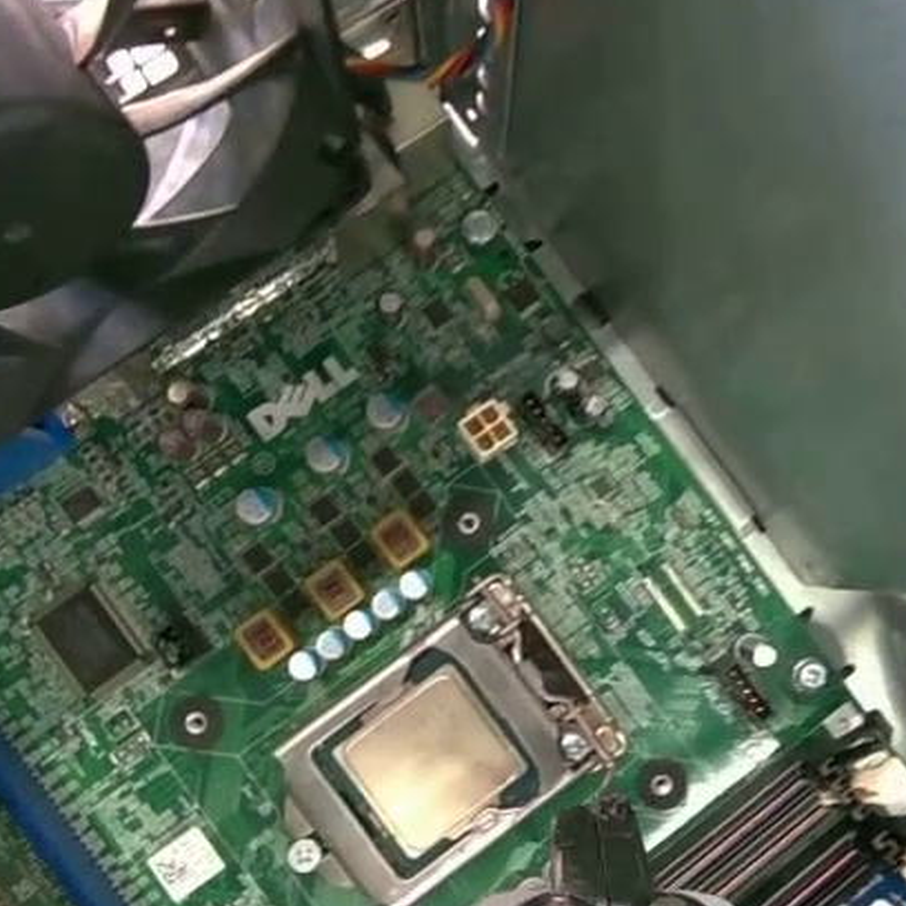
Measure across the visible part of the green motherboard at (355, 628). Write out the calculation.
Real span: about 16.1 cm
Edges: (72, 823), (654, 424)
Span in the image = sqrt((654 - 72)^2 + (823 - 424)^2) = 706 px
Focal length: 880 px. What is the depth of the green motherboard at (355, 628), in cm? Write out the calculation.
Distance = focal length * real span / span in the image = 880 * 16.1 / 706 = 20.1 cm
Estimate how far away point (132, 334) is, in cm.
15.2
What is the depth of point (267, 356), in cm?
20.6
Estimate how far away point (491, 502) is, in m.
0.21
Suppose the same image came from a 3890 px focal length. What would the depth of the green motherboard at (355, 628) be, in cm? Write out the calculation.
Distance = focal length * real span / span in the image = 3890 * 16.1 / 706 = 88.7 cm
